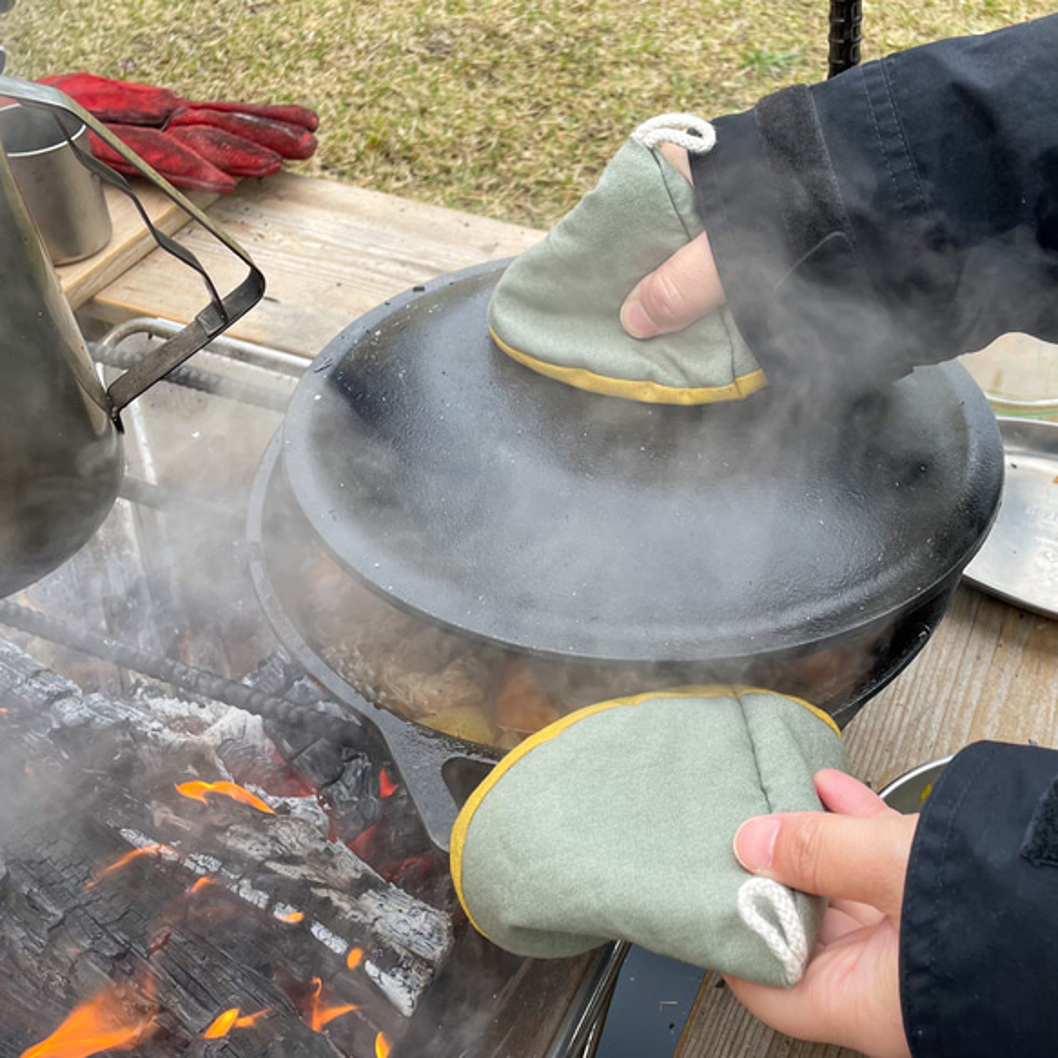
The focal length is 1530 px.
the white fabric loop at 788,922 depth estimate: 49 cm
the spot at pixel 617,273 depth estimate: 58 cm
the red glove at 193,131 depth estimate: 104 cm
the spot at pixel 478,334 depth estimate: 61 cm
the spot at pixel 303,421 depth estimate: 61 cm
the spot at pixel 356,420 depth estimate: 60 cm
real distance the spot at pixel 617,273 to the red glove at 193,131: 56 cm
